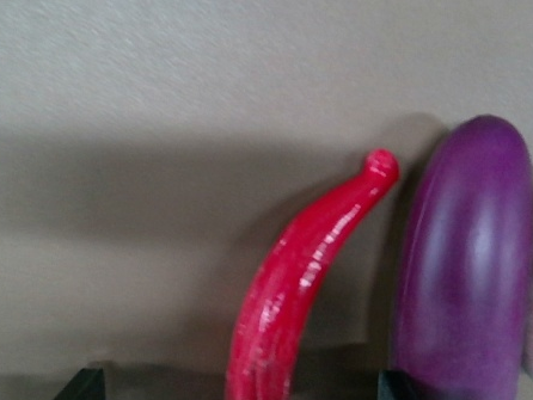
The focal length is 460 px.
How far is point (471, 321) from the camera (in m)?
0.125
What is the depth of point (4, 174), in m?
0.130
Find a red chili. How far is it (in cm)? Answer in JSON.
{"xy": [288, 278], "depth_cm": 13.8}
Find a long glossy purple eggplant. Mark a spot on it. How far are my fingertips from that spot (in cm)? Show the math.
Where the fingertips would meet: pixel (243, 380), depth ~ 16.4 cm
Long glossy purple eggplant: pixel (469, 239), depth ~ 12.4 cm
Ahead = object depth - fingertip depth = 12.4 - 16.4 = -4.0 cm
Right of the fingertips ~ 6.3 cm
Down from the fingertips ~ -5.3 cm
Total distance = sqrt(ahead**2 + right**2 + down**2) = sqrt((-4.0)**2 + 6.3**2 + (-5.3)**2) = 9.2 cm
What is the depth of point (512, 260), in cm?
12.5
